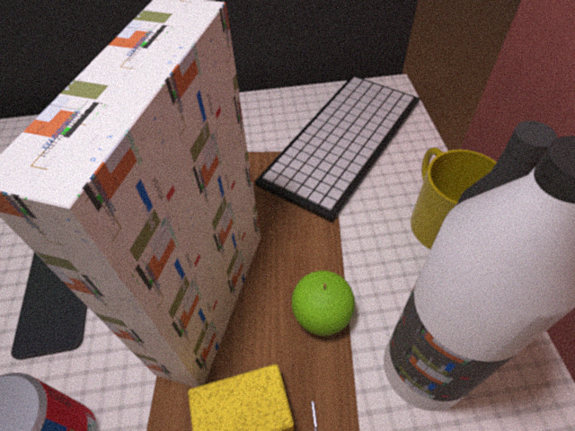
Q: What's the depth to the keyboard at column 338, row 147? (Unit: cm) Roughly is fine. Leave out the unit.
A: 62
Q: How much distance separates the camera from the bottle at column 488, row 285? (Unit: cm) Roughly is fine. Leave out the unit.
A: 23
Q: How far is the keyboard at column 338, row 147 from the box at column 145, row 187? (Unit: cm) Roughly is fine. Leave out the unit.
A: 42
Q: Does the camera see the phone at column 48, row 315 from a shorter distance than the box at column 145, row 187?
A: no
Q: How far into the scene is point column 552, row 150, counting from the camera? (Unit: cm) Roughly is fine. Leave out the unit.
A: 19
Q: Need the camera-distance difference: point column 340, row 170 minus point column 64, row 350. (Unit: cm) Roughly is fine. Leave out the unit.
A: 14
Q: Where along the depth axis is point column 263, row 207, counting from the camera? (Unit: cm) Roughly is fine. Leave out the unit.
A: 57
